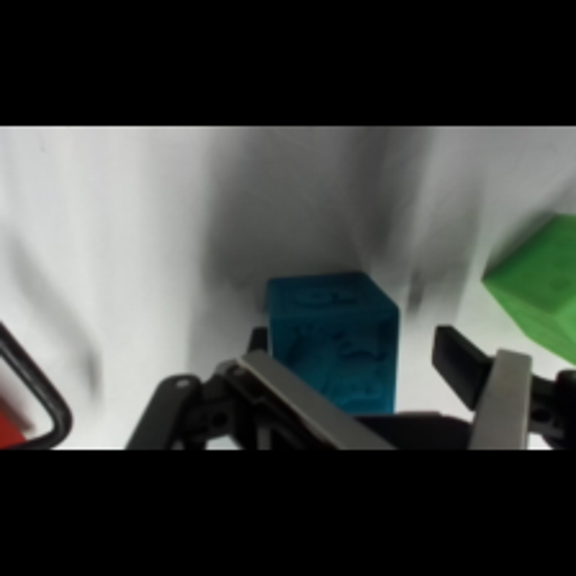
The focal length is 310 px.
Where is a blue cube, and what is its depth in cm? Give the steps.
Pixel: (338, 333)
Edges: (273, 344), (397, 344)
Size in pixels = 397 - 273 = 124 px
Physical size ≈ 5.3 cm
Depth = focal length × physical size / size in pixels = 310 × 5.3 / 124 = 13.2 cm
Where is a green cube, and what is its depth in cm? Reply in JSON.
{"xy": [536, 284], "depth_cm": 15.2}
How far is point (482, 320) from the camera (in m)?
0.187
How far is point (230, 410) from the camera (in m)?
0.102
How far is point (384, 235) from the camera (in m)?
0.168
